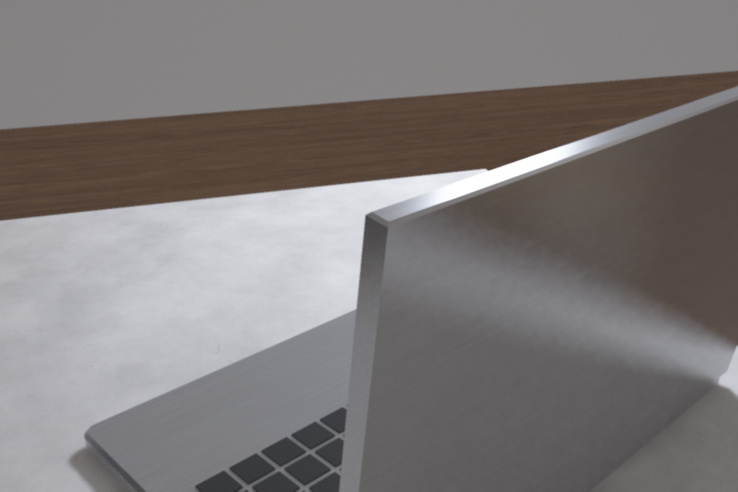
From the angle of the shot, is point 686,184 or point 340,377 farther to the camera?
point 340,377

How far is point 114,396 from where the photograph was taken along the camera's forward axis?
0.468 meters

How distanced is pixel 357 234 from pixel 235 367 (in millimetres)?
243

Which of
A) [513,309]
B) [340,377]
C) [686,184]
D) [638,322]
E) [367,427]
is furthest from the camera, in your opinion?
[340,377]

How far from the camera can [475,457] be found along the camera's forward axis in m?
0.277

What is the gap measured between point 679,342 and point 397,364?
8.61 inches

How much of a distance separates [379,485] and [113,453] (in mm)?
211

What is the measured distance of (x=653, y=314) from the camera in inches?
13.38

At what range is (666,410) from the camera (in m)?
0.416

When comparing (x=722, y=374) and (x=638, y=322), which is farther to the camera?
(x=722, y=374)

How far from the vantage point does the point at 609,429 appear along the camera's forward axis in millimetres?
364

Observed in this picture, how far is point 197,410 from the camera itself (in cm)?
43.3

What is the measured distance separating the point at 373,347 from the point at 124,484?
0.773 feet

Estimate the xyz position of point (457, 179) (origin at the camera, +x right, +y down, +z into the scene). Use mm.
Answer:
(92, -69, 827)

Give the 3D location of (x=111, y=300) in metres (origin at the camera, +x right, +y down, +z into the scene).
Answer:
(-0.188, 0.040, 0.581)

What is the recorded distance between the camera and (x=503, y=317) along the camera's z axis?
0.814 ft

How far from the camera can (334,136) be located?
415.7cm

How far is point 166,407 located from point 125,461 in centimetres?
4.7

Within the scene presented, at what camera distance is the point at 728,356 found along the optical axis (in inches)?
17.96

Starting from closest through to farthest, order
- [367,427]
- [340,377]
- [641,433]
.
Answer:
[367,427] < [641,433] < [340,377]

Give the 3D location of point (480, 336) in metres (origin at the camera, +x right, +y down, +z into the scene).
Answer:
(0.034, 0.027, 0.242)

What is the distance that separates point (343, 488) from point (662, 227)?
16.0 centimetres
